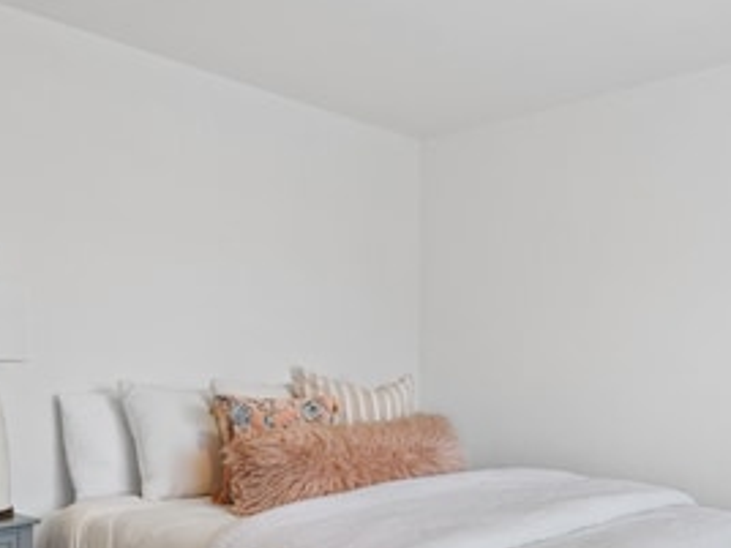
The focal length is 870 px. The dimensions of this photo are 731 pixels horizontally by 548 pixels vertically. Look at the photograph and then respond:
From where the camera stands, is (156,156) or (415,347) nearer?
(156,156)

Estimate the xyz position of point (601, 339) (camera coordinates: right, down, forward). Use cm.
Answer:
(102, 29, 373)

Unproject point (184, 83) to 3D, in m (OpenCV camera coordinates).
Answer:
(-0.71, -0.73, 3.52)

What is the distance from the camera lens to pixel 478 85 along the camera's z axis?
375 centimetres

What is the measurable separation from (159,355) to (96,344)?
0.88 ft

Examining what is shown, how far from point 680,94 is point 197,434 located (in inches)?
92.1

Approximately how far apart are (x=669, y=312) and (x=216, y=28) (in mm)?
2060

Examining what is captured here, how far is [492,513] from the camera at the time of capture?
2290 mm

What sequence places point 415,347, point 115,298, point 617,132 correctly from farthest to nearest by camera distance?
point 415,347 > point 617,132 > point 115,298

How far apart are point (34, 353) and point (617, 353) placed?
2321 mm

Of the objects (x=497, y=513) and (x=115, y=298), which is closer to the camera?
(x=497, y=513)

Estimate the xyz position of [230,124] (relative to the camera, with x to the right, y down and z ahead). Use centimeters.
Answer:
(-55, -60, 368)

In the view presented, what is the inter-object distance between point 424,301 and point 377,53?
148 cm

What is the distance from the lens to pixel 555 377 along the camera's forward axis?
3.86m

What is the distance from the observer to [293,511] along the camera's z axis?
2.26 metres

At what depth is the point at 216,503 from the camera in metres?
2.77

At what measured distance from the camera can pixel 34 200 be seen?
300 cm

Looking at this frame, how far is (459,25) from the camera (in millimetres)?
3144

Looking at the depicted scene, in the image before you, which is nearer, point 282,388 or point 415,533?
point 415,533

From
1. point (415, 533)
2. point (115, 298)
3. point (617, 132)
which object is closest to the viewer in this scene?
point (415, 533)

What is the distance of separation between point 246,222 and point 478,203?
3.93 ft

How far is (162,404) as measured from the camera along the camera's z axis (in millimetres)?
2991

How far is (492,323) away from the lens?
4.15 meters
